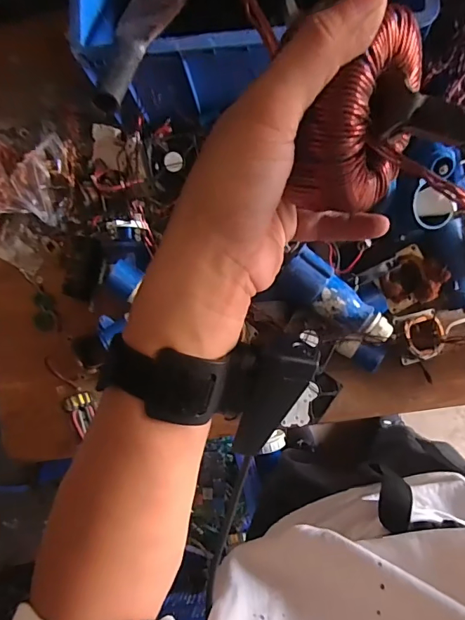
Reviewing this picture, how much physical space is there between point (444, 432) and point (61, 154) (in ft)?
4.17

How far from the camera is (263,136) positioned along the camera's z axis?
18.4cm

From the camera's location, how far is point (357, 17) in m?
0.18

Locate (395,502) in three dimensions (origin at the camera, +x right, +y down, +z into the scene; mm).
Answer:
(158, 187, 404)

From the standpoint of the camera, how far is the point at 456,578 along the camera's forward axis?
310 millimetres

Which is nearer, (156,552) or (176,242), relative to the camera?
(176,242)

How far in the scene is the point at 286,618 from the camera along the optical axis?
29.4 centimetres

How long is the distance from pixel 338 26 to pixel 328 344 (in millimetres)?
558

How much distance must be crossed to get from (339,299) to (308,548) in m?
0.38

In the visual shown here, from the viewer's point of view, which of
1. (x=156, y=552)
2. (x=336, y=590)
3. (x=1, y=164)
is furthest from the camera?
(x=1, y=164)

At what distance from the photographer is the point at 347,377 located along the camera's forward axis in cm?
71.3

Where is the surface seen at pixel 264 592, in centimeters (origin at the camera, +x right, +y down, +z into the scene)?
(2.5, 21.9, 31.5)

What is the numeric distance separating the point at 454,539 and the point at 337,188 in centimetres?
30.5

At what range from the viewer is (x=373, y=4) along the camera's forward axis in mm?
177

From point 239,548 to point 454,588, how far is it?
0.575 feet

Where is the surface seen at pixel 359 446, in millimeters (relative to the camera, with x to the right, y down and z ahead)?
(381, 410, 1268)

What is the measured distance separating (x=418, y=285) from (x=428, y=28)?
330mm

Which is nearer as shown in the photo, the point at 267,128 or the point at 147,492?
the point at 267,128

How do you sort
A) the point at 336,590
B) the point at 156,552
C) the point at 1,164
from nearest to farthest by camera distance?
the point at 156,552 < the point at 336,590 < the point at 1,164

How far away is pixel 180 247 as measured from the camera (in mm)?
199

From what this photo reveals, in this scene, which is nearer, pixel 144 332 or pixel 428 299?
pixel 144 332

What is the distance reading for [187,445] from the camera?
0.739 ft

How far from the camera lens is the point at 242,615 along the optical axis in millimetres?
284
